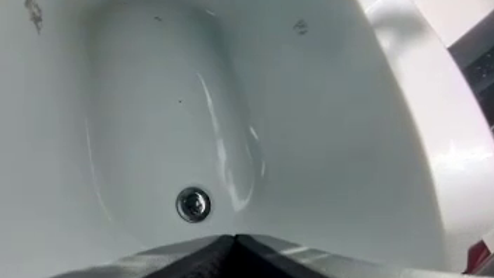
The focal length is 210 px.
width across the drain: 6.8 cm
